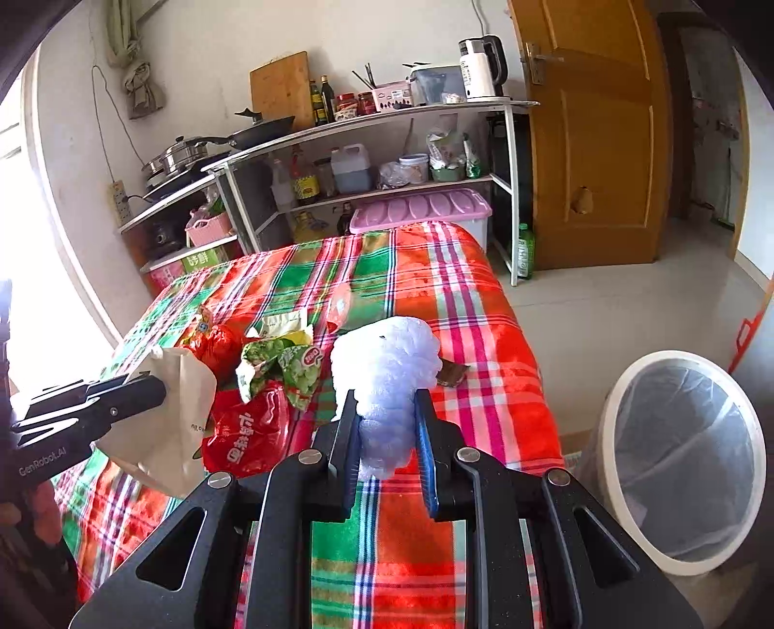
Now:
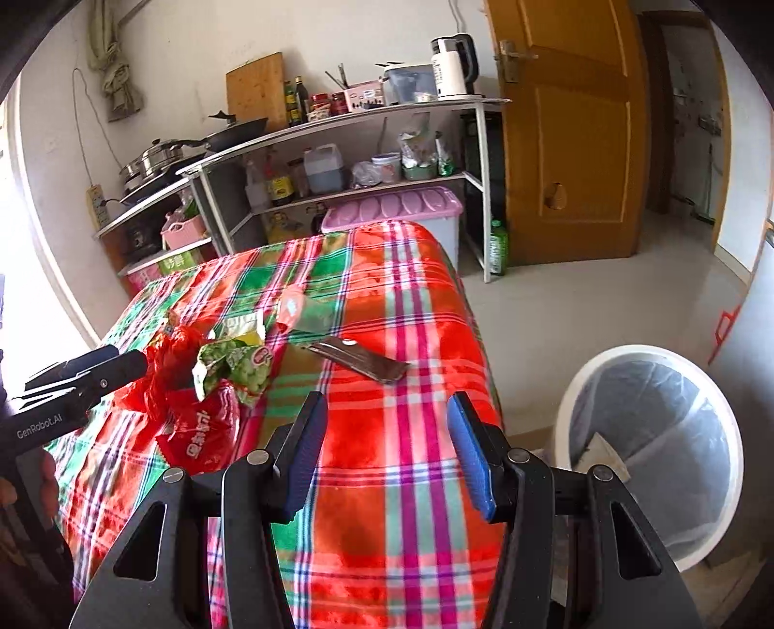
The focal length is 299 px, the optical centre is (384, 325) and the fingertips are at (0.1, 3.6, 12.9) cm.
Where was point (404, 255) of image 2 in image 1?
[449, 256]
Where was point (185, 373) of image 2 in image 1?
[226, 373]
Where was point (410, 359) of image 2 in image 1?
[468, 361]
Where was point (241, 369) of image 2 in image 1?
[291, 370]
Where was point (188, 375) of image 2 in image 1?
[231, 375]
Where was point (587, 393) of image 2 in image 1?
[626, 398]
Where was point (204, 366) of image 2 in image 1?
[252, 367]
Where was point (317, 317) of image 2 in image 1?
[366, 317]
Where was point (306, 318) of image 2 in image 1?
[354, 318]
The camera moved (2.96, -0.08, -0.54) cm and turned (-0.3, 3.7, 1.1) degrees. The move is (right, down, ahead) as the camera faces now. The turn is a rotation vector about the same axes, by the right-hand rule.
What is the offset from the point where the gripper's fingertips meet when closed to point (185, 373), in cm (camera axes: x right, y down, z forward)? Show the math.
In image 1: (226, 373)
Lens distortion: too large to triangulate
Depth ≈ 22.7 cm
Right of the camera ≈ -18.3 cm
Down from the camera ≈ 4.4 cm
Offset = (right, down, depth) − fingertips = (-18.3, 4.4, 22.7) − (0.1, 3.6, 12.9) = (-18.4, 0.8, 9.8) cm
Would closing now pinch that exact spot? no
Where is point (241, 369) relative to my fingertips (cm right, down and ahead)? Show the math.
In image 1: (291, 370)
Lens distortion: too large to triangulate
Depth ≈ 20.7 cm
Right of the camera ≈ -10.9 cm
Down from the camera ≈ 3.3 cm
Offset = (right, down, depth) − fingertips = (-10.9, 3.3, 20.7) − (0.1, 3.6, 12.9) = (-11.0, -0.3, 7.8) cm
Would closing now pinch that exact spot? no
